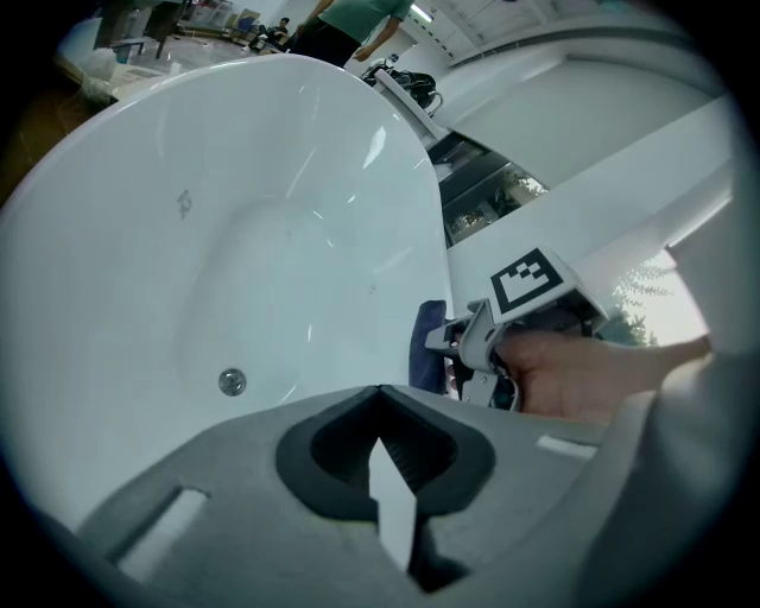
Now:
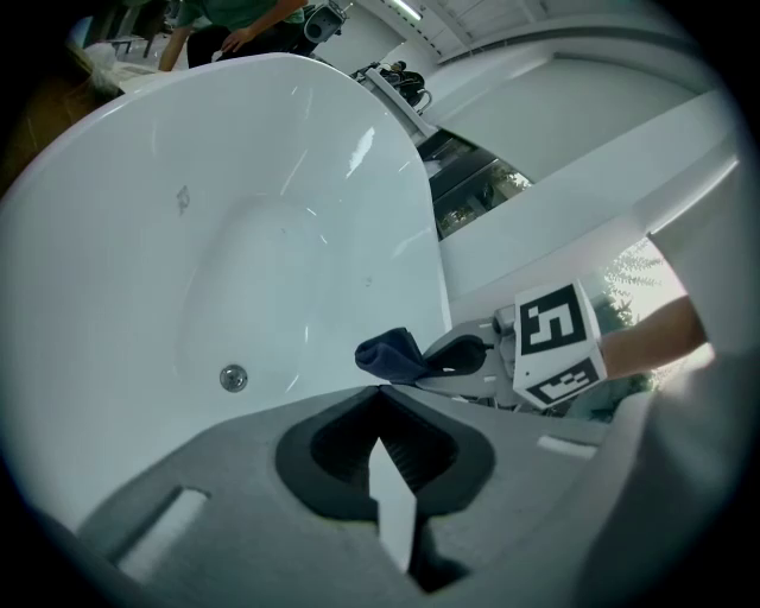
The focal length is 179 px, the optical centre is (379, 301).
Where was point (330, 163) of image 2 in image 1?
[338, 165]
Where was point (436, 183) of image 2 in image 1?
[446, 187]
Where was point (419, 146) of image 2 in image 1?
[430, 149]
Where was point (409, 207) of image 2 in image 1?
[416, 211]
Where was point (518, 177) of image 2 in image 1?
[531, 182]
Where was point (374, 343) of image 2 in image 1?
moved
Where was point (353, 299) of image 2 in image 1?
[356, 306]
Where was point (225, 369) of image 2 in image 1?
[224, 373]
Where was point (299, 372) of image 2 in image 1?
[299, 378]
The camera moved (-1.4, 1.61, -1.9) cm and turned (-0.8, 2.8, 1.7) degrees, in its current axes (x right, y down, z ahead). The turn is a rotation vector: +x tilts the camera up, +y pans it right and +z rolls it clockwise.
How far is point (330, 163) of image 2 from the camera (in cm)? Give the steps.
Same point in image 1: (338, 165)
Lens distortion: too large to triangulate
Estimated depth ≈ 63.4 cm
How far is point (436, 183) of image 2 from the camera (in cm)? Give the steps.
Same point in image 1: (446, 187)
Lens distortion: too large to triangulate
Estimated depth ≈ 106.4 cm
